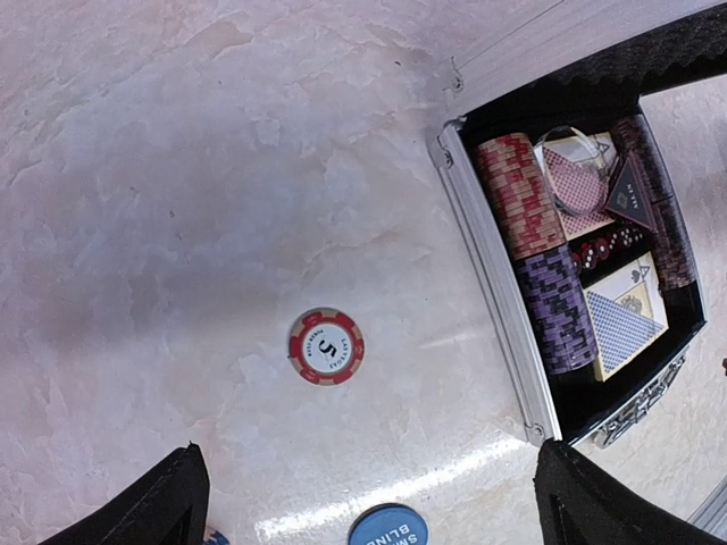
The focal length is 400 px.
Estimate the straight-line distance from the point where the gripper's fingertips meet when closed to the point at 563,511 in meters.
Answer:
0.050

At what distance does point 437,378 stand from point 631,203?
18.6 centimetres

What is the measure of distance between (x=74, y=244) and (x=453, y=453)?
249 millimetres

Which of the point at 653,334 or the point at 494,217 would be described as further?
the point at 653,334

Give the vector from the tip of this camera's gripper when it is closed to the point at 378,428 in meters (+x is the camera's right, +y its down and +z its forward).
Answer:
(0.006, 0.035, 0.117)

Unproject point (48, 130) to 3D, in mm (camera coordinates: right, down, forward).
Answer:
(-192, -87, 180)

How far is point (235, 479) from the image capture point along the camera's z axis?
0.187 m

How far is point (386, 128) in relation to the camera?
0.770ft

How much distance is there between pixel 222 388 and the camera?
0.193m

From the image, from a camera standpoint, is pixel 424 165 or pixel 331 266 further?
pixel 424 165

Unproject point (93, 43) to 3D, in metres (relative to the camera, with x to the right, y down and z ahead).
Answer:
(-0.178, -0.151, 0.191)

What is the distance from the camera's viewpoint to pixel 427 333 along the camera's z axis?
0.225 meters

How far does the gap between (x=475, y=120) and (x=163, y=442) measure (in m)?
0.243

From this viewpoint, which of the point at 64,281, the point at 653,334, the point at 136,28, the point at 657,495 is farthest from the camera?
the point at 657,495

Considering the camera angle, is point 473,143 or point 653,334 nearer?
point 473,143

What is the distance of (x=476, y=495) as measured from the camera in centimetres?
22.1

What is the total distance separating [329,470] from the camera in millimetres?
201

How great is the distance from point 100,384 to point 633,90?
417 mm

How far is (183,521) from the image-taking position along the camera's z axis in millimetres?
80

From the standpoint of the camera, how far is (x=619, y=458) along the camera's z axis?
256mm

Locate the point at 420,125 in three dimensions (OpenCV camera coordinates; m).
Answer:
(0.035, -0.093, 0.241)

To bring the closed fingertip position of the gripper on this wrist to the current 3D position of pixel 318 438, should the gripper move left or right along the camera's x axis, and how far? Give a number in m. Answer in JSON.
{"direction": "left", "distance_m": 0.026}

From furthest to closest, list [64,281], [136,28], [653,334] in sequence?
[653,334] > [136,28] > [64,281]

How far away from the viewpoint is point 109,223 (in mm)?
186

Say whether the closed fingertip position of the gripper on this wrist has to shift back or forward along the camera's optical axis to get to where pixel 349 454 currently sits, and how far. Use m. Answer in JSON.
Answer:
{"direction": "forward", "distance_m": 0.111}

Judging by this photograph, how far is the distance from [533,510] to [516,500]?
2.1 centimetres

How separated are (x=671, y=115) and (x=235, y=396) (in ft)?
1.634
